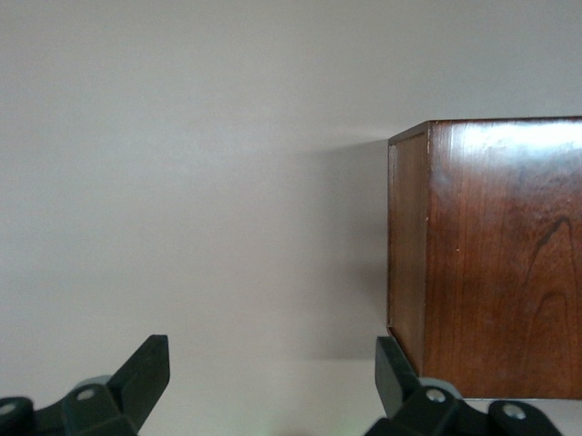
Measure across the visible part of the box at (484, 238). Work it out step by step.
True size ~ 33.7 cm
Edges: (484, 120), (484, 396)
Apparent size = 396 - 120 = 276 px
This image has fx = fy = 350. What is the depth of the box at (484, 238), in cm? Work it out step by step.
Distance = focal length * true size / apparent size = 350 * 33.7 / 276 = 42.7 cm
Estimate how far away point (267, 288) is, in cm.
65.3
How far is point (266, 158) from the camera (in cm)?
62.4
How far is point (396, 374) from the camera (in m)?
0.118
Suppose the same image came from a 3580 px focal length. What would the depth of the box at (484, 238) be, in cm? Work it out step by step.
Distance = focal length * true size / apparent size = 3580 * 33.7 / 276 = 437.1 cm
